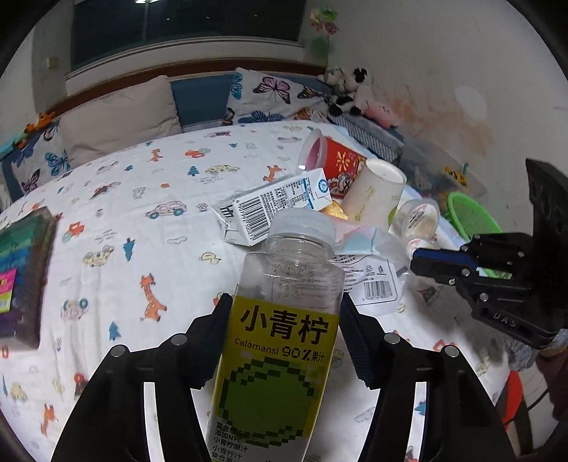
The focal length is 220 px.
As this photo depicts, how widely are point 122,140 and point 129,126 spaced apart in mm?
68

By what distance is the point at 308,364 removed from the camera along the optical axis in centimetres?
8.6

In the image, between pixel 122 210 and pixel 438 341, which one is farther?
pixel 122 210

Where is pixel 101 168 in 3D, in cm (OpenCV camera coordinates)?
(-34.8, -14.0, 29.3)

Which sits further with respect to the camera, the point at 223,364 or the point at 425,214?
the point at 425,214

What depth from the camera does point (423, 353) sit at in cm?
6.7

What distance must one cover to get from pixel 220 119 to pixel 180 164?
34.11 inches

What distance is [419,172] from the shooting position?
77.6 centimetres

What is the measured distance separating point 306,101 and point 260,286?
1.231 meters

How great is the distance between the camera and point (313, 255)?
10.8 cm

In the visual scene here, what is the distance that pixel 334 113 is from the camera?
115.0 centimetres

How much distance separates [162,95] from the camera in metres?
0.721

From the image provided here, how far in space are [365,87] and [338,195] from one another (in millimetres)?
1189

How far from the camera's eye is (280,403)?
7.9 cm

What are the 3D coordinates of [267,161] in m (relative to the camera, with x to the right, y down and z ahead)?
(-0.025, -0.131, 0.343)

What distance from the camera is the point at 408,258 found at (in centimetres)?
18.3

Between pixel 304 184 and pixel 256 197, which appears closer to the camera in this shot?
pixel 256 197
